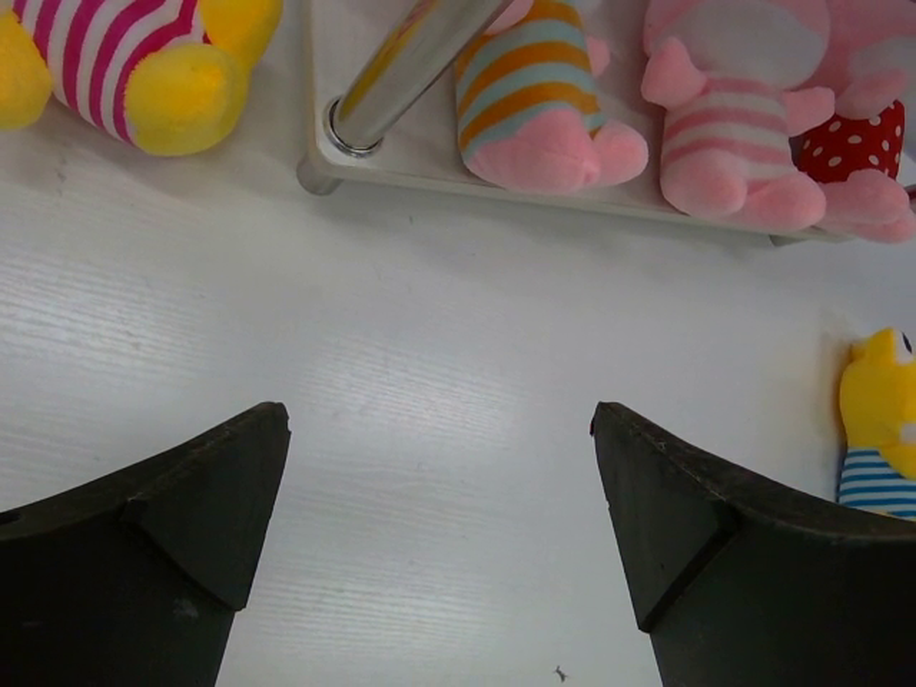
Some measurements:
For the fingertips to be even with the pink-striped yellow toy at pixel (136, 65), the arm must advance 145 mm.
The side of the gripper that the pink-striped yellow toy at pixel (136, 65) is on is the left.
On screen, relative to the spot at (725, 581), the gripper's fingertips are higher.
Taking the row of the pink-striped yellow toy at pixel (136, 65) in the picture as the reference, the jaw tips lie below it.
